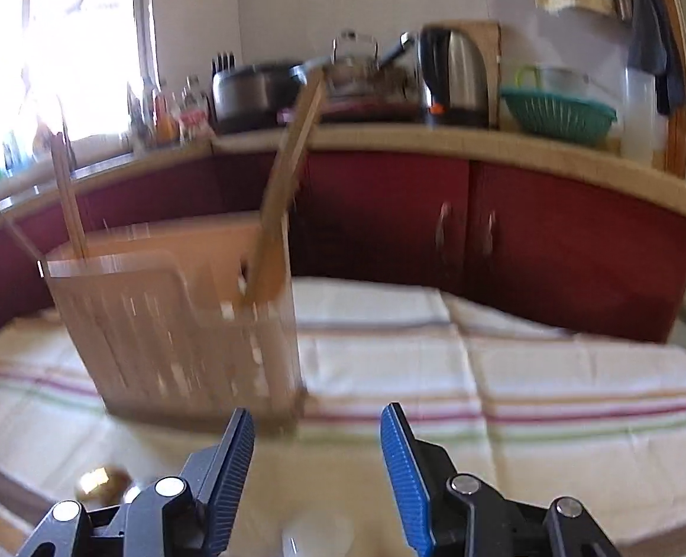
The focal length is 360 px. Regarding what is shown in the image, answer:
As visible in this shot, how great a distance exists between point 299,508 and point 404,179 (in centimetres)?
53.6

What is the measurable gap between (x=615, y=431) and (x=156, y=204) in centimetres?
99.1

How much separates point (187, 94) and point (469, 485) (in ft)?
4.674

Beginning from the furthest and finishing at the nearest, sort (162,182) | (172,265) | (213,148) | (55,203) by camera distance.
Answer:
(213,148) → (162,182) → (55,203) → (172,265)

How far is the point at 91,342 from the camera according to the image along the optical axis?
0.220 metres

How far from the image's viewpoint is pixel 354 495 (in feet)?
0.649

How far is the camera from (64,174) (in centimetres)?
22.5

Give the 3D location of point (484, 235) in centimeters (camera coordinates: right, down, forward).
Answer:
(22.9, -7.4, 55.8)

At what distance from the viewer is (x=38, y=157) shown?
943 mm

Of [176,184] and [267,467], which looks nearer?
[267,467]

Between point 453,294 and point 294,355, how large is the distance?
1.429 feet

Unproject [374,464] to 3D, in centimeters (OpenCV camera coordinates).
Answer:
(2.3, 12.3, 22.0)

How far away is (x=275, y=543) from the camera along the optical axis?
16.6 centimetres

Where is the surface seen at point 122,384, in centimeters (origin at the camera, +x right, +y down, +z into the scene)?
(-17.2, 7.9, 23.6)

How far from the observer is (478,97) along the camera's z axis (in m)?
0.650

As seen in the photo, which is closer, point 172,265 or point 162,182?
point 172,265

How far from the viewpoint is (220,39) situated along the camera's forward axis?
1.381 m

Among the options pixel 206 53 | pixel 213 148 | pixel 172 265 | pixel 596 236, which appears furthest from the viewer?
pixel 206 53

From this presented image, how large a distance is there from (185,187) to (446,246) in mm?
692

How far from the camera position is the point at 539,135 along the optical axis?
706 millimetres

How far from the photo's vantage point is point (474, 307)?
451mm

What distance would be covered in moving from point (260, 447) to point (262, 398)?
0.040m

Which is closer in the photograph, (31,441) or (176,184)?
(31,441)
